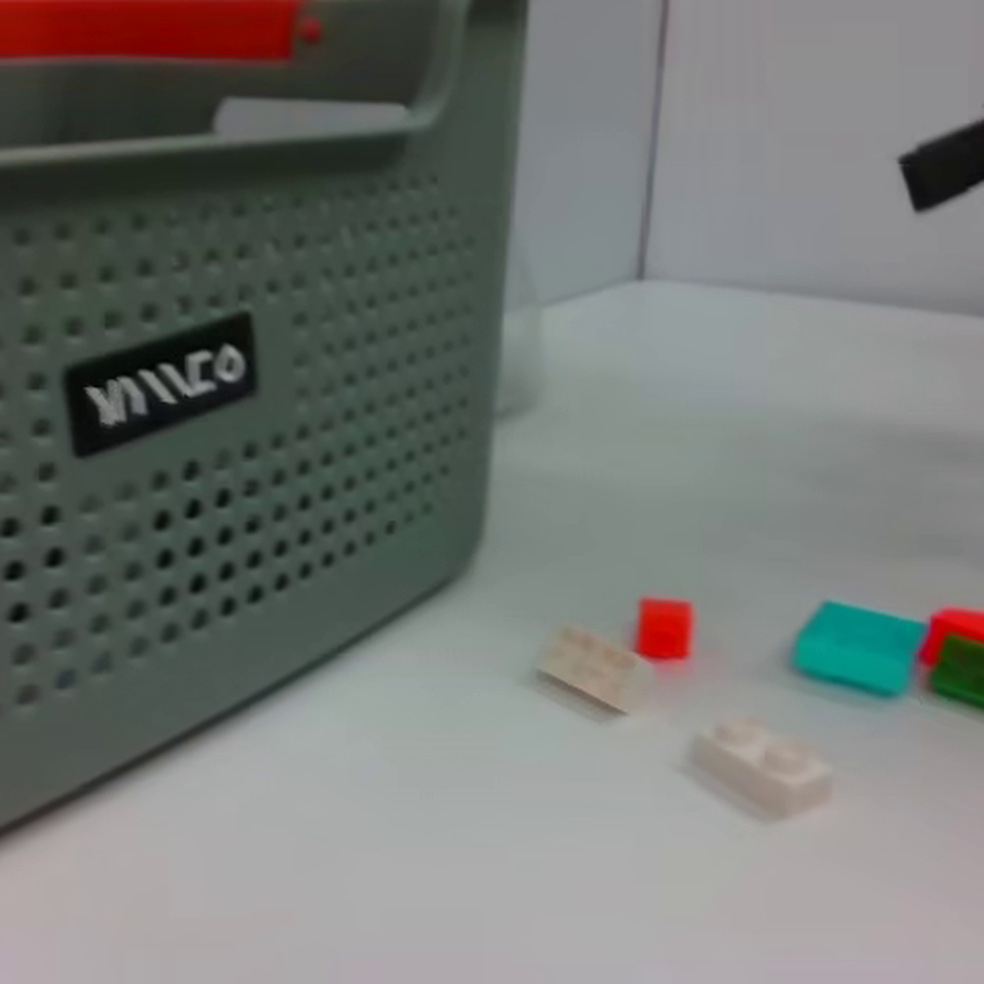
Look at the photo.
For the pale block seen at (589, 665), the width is 16 millimeters.
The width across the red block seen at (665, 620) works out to 16 millimeters.
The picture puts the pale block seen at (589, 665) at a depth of 362 millimeters.
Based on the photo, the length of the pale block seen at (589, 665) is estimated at 30 millimeters.
